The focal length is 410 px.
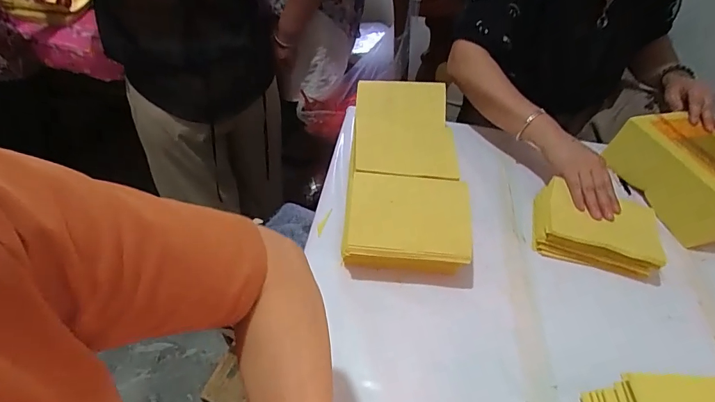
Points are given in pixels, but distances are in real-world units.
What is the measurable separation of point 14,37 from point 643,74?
1.587 meters

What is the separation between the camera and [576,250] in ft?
1.999

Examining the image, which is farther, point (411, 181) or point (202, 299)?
point (411, 181)

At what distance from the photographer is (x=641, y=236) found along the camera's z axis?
24.02 inches

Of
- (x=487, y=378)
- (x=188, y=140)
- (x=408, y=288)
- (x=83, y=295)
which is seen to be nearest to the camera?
(x=83, y=295)

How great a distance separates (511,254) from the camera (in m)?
0.620

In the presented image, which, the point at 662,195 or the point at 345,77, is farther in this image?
the point at 345,77

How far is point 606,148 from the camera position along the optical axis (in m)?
0.798

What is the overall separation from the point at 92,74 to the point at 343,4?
2.456 ft

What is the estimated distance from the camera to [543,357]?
1.695ft

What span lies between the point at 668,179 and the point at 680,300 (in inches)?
8.58

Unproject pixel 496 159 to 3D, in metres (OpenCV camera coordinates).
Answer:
(0.264, -0.078, 0.773)

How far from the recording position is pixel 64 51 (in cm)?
113.8

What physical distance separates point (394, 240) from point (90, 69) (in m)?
1.106

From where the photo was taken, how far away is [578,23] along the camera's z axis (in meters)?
0.862

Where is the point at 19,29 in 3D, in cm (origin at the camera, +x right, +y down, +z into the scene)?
(-93.7, -47.6, 113.4)

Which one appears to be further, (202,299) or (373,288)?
(373,288)

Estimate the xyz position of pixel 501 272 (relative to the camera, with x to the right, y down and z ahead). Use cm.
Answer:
(20.8, 10.4, 59.2)

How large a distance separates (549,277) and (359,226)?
0.295 meters

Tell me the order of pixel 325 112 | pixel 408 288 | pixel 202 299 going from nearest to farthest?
1. pixel 202 299
2. pixel 408 288
3. pixel 325 112

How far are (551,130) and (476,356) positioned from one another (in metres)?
0.395

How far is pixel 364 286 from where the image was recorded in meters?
0.575

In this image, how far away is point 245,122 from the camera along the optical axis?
3.458 feet
